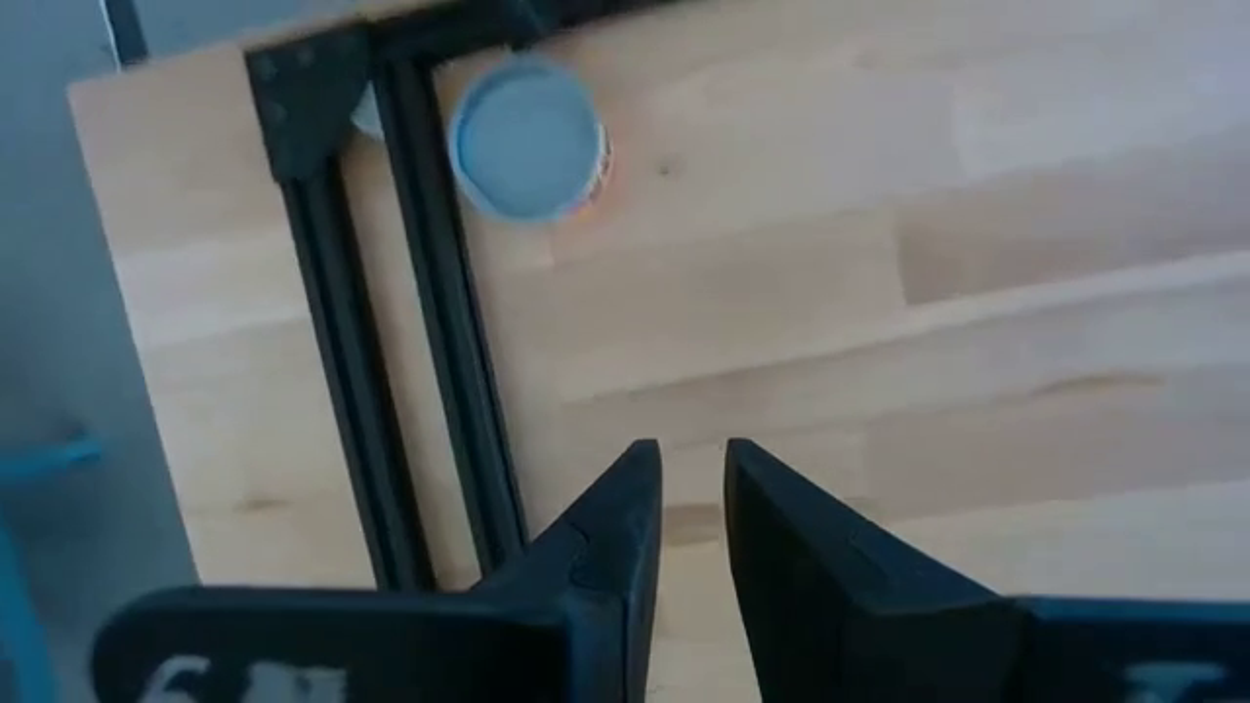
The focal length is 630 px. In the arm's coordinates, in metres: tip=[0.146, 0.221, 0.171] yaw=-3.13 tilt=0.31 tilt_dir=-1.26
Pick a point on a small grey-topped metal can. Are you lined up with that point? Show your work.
Small grey-topped metal can: at (528, 135)
Where the gripper would land: (691, 379)
Offset right in the image: about -0.067 m
Offset up in the image: about 0.102 m
Image right, in the arm's axes = (cos(yaw), sin(yaw)) = (cos(-3.13), sin(-3.13)) = (-1.000, -0.012)
Image up, in the arm's axes = (-sin(yaw), cos(yaw)) = (0.012, -1.000)
Move = offset right * image right + offset up * image up = -0.067 * (-1.000, -0.012) + 0.102 * (0.012, -1.000) = (0.068, -0.101) m
Goal = tip + move = (0.146, 0.221) + (0.068, -0.101) = (0.214, 0.120) m
Distance to move = sqrt(0.068^2 + (-0.101)^2) = 0.122 m
Lined up (within 0.02 m)? 0.122 >= 0.02, so no
